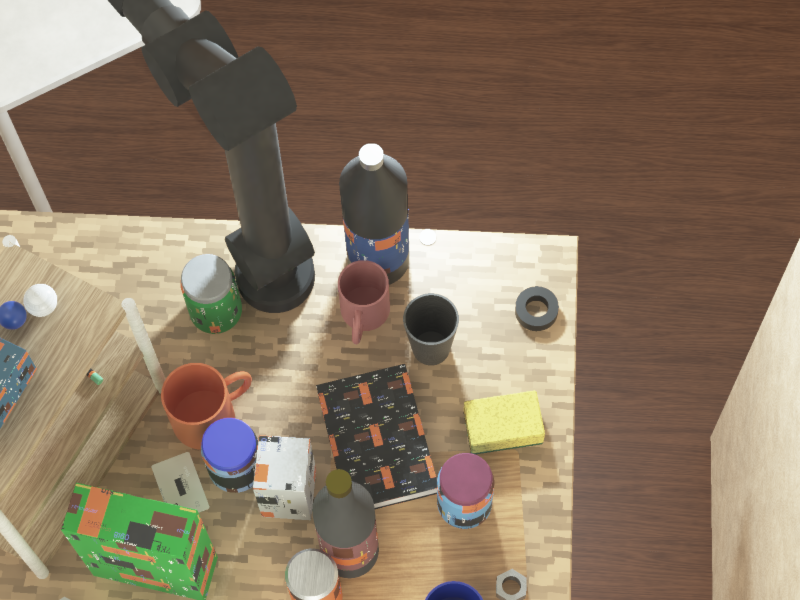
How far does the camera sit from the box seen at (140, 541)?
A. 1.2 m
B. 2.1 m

B

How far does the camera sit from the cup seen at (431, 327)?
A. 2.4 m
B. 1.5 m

A

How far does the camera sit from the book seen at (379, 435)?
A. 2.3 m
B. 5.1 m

A

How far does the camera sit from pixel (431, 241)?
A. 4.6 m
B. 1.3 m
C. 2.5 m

C

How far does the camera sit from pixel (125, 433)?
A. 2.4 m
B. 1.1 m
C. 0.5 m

A

